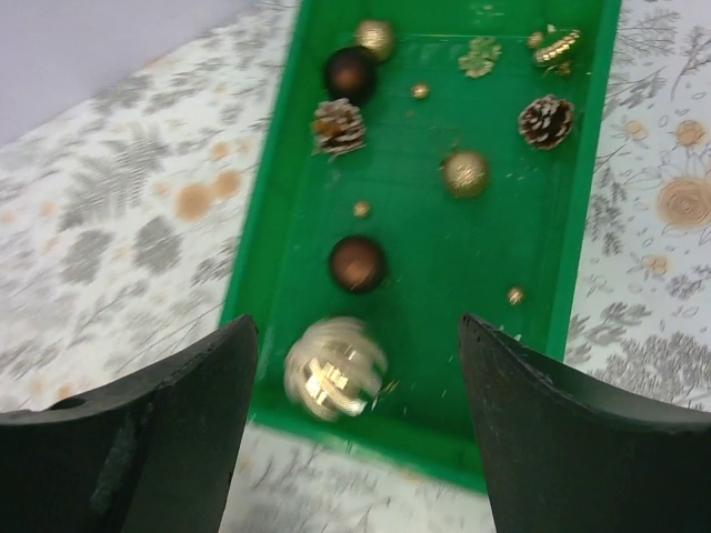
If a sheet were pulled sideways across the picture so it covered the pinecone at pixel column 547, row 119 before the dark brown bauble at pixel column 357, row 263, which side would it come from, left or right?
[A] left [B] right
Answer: B
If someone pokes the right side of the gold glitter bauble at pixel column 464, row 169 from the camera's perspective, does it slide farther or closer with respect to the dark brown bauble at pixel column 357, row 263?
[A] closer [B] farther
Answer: A
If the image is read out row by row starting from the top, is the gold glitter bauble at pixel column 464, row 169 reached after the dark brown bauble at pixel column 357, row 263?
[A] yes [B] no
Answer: B
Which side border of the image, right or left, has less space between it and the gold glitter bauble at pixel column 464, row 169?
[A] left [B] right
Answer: B
